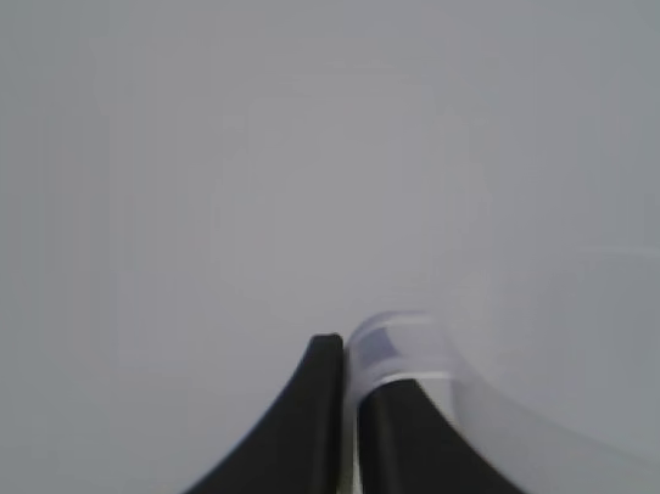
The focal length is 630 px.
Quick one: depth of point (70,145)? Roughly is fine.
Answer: 12 inches
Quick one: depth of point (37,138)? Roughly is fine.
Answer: 12 inches
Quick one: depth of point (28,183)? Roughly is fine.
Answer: 12 inches
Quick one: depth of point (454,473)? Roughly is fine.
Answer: 3 inches
